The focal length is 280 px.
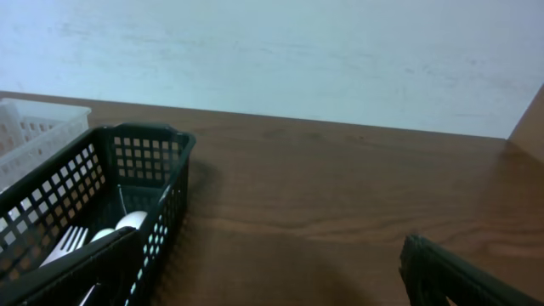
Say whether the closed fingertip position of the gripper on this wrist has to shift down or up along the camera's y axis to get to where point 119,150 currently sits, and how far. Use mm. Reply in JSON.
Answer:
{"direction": "up", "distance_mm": 36}

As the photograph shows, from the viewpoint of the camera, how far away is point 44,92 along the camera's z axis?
601mm

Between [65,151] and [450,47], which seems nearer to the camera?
[65,151]

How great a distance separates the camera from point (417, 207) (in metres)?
0.39

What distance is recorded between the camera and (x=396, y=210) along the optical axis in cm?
38.3

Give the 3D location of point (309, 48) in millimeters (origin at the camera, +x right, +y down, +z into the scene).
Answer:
(79, -201, 538)

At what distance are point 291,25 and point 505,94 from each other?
47.8 centimetres

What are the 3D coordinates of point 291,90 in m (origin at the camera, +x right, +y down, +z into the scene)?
(0.046, -0.130, 0.584)

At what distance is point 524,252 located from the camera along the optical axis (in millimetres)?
336

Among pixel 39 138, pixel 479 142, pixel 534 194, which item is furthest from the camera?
pixel 479 142

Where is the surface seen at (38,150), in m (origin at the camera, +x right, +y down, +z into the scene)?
(-0.244, -0.001, 0.289)

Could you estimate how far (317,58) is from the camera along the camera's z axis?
0.55m

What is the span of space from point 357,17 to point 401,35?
94 mm

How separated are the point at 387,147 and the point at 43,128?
22.28 inches

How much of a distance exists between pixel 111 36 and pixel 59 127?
30.8 cm

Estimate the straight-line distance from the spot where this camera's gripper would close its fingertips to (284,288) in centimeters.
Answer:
19.9

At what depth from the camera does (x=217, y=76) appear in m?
0.57

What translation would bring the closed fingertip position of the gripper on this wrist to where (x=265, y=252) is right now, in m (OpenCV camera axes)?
(-0.004, 0.075, 0.209)

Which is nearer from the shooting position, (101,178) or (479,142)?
(101,178)

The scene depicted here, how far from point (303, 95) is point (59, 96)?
0.54 meters

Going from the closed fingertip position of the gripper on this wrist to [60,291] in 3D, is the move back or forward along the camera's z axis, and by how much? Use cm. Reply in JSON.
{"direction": "back", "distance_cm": 3.2}

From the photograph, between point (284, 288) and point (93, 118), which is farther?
point (93, 118)

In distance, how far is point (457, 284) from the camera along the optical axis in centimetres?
6.7

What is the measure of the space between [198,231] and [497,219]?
40.8 cm

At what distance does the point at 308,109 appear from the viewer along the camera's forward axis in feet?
1.99

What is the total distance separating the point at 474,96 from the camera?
585mm

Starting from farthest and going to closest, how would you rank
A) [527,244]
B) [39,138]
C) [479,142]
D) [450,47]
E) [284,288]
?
[479,142] > [450,47] > [527,244] > [39,138] > [284,288]
